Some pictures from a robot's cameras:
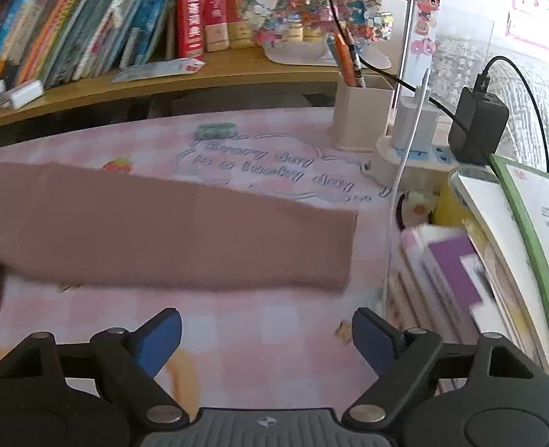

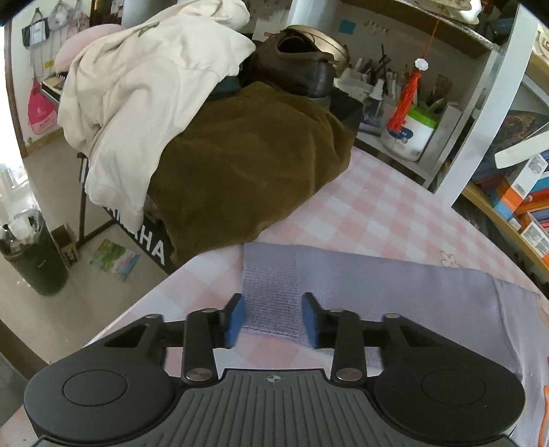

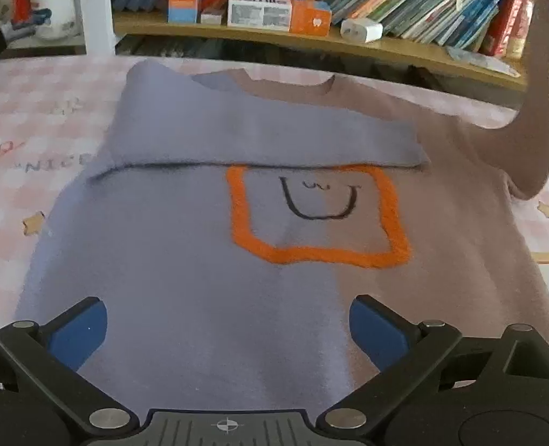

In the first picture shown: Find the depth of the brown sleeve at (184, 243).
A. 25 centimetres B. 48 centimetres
A
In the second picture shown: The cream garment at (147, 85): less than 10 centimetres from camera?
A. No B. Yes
A
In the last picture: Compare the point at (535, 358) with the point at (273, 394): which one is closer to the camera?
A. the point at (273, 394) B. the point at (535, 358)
B
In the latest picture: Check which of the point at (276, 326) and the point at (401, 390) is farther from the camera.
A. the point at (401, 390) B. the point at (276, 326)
B
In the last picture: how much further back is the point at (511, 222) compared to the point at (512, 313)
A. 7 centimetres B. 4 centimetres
A
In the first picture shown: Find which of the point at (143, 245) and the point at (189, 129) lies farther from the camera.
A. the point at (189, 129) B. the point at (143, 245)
A
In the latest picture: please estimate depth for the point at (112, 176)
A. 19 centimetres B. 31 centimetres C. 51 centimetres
B
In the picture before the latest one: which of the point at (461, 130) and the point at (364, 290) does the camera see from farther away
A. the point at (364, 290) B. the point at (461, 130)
B
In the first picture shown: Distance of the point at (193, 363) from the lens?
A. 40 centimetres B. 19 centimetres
B
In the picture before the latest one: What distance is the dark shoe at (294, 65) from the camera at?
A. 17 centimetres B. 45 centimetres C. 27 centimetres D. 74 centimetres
C
